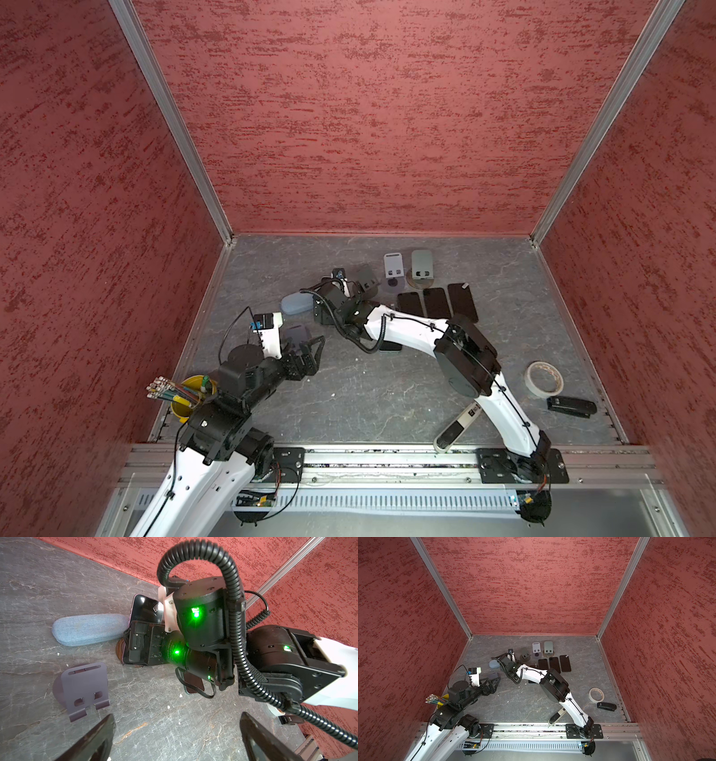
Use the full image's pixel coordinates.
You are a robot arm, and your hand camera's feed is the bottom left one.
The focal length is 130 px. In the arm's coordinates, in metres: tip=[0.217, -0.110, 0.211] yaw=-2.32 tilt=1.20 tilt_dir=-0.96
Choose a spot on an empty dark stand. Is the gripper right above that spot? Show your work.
Empty dark stand: pixel (85, 690)
Going straight down, the gripper lands at: (122, 744)
Offset right in the image ≈ -0.084 m
Offset up in the image ≈ 0.062 m
Image right, in the arm's axes = (cos(yaw), sin(yaw)) = (cos(-2.32), sin(-2.32)) = (-0.681, -0.732)
Image up, in the arm's axes = (-sin(yaw), cos(yaw)) = (0.732, -0.681)
Move = offset right × image right + offset up × image up = -0.084 × (-0.681, -0.732) + 0.062 × (0.732, -0.681) = (0.103, 0.019) m
Target = tip + move = (0.217, -0.110) + (0.103, 0.019) = (0.320, -0.091) m
Distance to move = √(0.103² + 0.019²) = 0.105 m
Lined up (within 0.02 m)? 0.105 ≥ 0.02, so no
